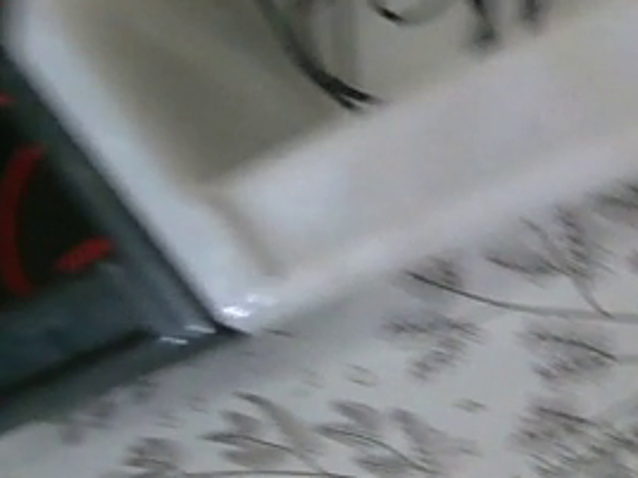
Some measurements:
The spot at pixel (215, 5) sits 8.0 in from the camera.
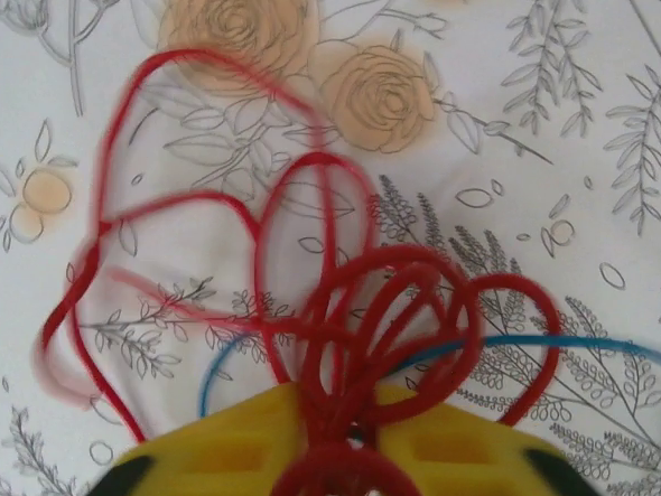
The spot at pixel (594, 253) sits 4.3 in from the camera.
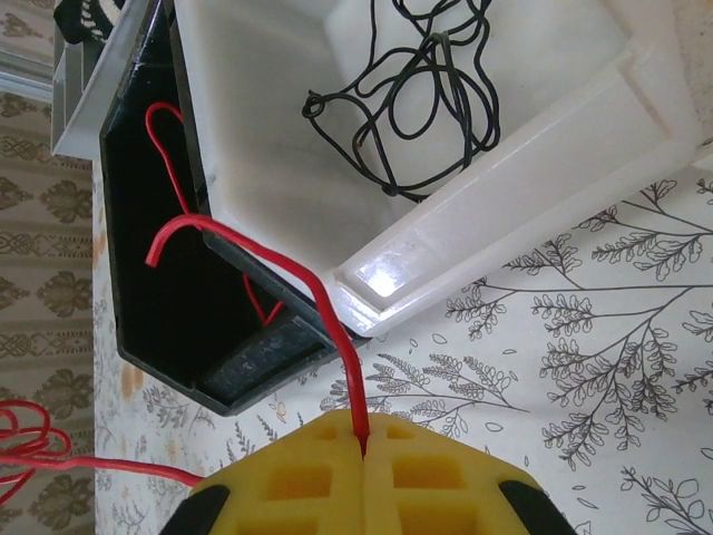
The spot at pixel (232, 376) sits 7.6 in from the camera.
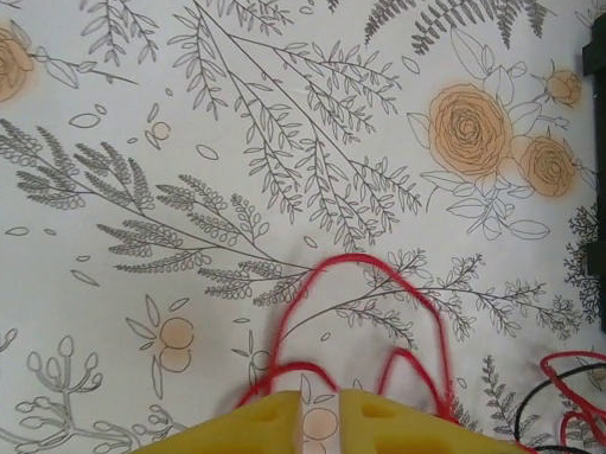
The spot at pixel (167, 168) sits 6.1 in from the camera.
